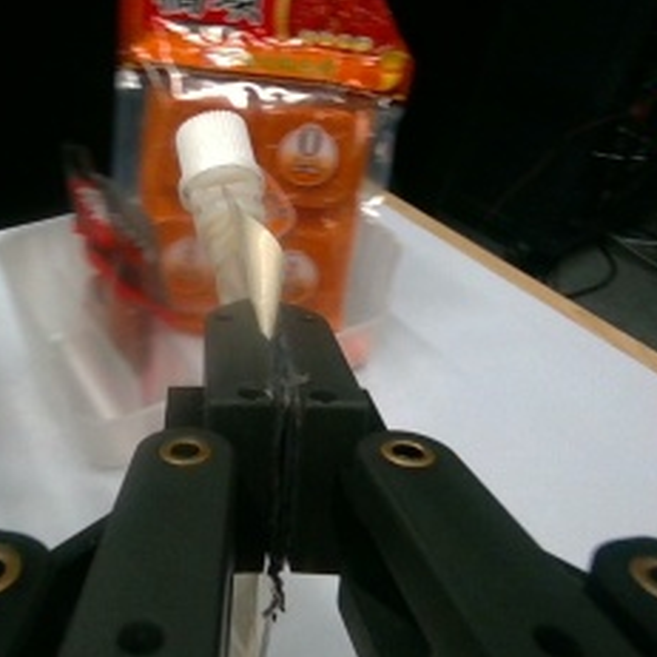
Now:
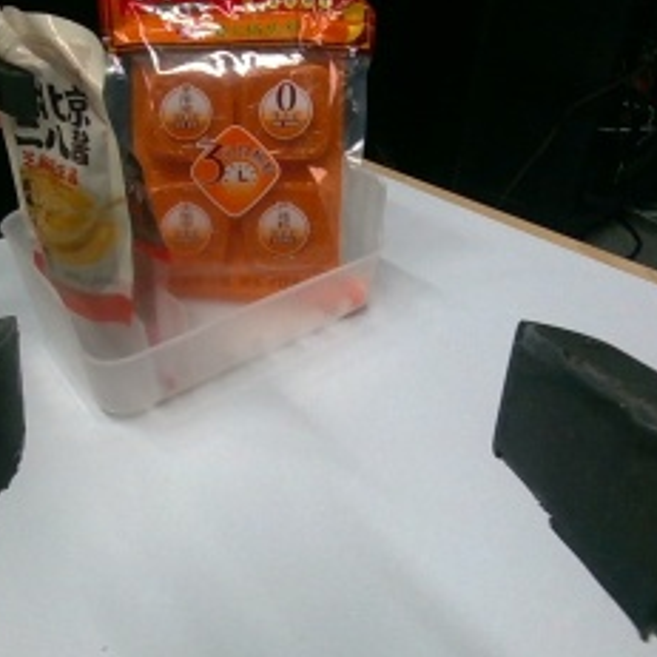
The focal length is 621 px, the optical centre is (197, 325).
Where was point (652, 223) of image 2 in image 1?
[628, 250]
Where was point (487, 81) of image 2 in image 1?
[492, 92]
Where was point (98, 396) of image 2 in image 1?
[82, 447]
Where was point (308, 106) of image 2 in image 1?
[333, 154]
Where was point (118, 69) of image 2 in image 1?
[131, 86]
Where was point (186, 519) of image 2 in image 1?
hidden
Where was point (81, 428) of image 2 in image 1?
[61, 476]
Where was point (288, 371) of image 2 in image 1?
hidden
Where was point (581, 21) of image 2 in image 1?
[593, 45]
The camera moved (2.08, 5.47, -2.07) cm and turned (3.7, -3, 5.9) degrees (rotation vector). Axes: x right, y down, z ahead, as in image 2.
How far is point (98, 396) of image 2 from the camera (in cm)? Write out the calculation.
In image 1: (82, 447)
Lens distortion: small
Corrected for the turn = (82, 447) rotated by (-3.7, 3, -5.9) degrees = (129, 498)
Shift in y = 498 - 396 = 102 px
Pixels from centre = 498 - 325 = 173 px
Depth = (focal length * move down - pixels from centre * move ahead) / shift = (621 * 5.47 - 173 * (-2.07)) / 102 = (3396.87 - (-358.11)) / 102 = 3754.98 / 102 = 36.8 cm
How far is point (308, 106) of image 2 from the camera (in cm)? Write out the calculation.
In image 1: (333, 154)
Lens distortion: small
Corrected for the turn = (333, 154) rotated by (-3.7, 3, -5.9) degrees = (349, 180)
Shift in y = 180 - 106 = 74 px
Pixels from centre = 180 - 325 = -145 px
Depth = (focal length * move down - pixels from centre * move ahead) / shift = (621 * 5.47 - (-145) * (-2.07)) / 74 = (3396.87 - 300.15) / 74 = 3096.72 / 74 = 41.8 cm
